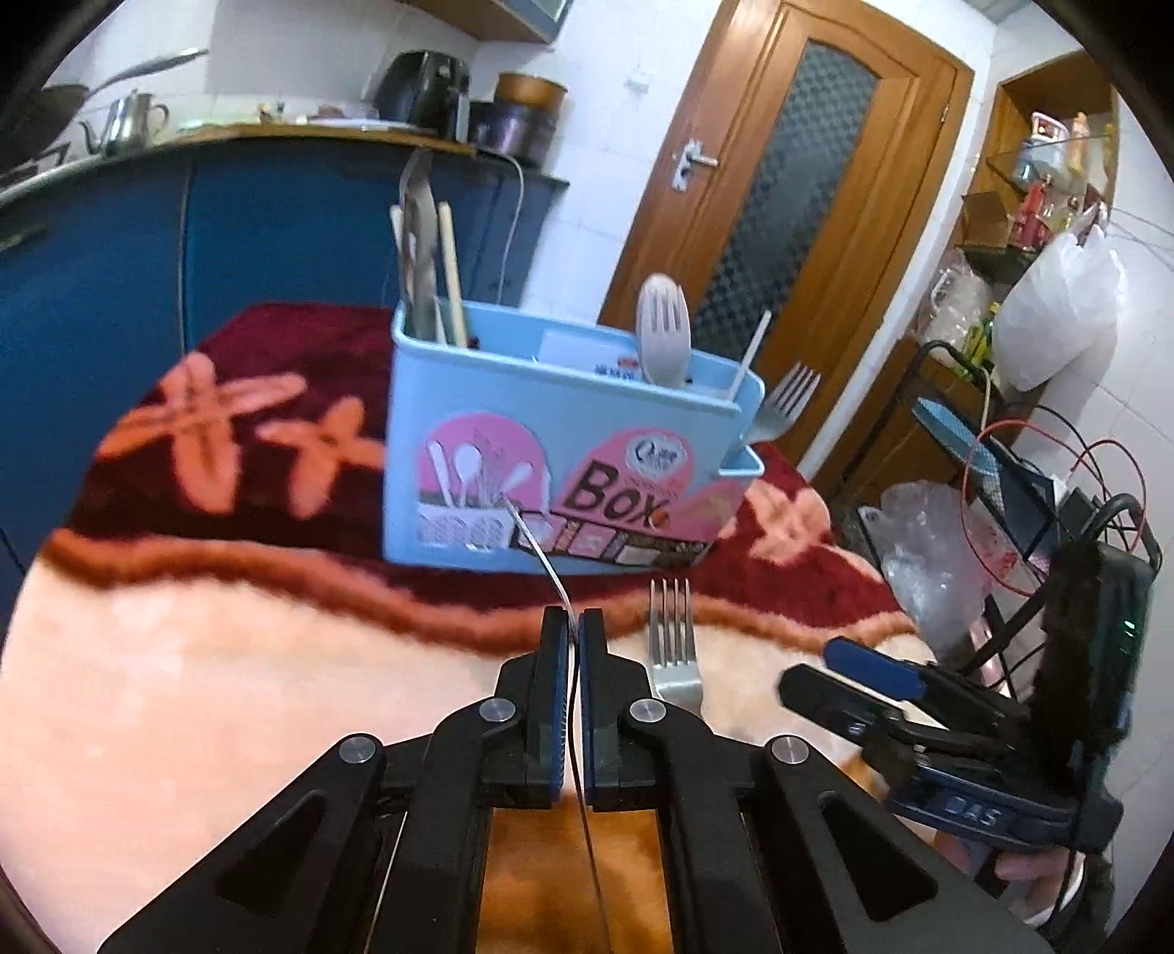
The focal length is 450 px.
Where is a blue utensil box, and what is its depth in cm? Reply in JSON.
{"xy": [621, 472], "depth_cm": 19.2}
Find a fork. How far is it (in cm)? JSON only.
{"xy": [674, 671], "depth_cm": 19.5}
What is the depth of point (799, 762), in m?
0.061
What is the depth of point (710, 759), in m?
0.063
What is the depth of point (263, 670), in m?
0.134
